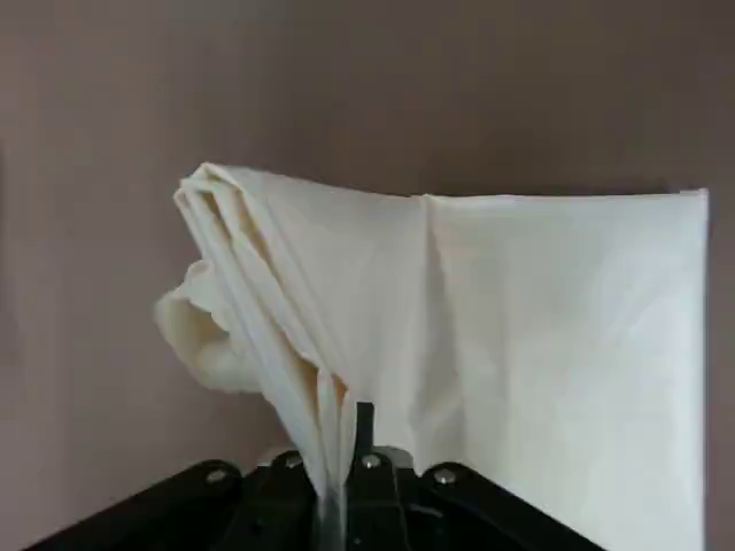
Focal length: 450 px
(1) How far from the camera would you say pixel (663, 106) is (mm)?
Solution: 262
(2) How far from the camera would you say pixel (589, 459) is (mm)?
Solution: 244
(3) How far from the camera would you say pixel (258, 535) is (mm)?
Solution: 77
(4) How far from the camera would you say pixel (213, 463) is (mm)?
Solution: 109
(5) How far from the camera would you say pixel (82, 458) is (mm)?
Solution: 294
